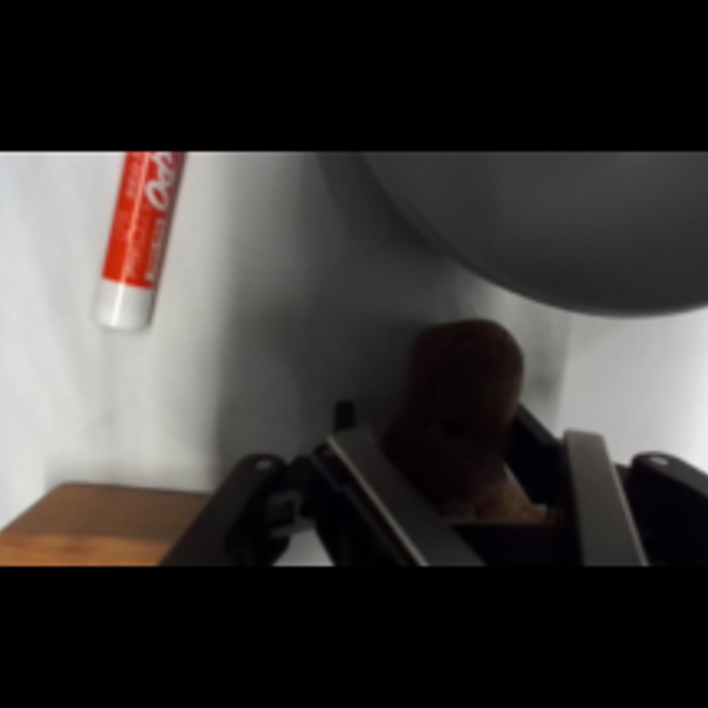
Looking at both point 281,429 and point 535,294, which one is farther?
point 281,429

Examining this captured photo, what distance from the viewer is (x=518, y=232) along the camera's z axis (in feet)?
0.501

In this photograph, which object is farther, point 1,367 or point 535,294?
point 1,367

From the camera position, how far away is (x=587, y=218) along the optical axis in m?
0.158

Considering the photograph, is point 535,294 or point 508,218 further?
point 508,218

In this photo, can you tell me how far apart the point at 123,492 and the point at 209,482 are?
0.034 meters

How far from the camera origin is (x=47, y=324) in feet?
0.500

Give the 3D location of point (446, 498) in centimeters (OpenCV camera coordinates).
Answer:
(3.0, 4.8, 13.0)

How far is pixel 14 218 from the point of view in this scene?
0.478ft

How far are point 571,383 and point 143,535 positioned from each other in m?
0.187

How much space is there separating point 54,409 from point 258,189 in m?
0.119

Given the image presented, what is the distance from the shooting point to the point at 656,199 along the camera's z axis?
0.502ft

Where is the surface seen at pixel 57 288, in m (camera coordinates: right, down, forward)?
(-0.113, -0.025, 0.151)

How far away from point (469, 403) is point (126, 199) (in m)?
0.135

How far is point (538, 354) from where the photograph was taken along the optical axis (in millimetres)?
178

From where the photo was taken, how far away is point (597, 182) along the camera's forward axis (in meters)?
0.162

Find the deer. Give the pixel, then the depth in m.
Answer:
(459, 423), 0.133 m

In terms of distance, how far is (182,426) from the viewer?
0.164 metres

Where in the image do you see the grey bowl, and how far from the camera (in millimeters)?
[541, 222], 158 millimeters
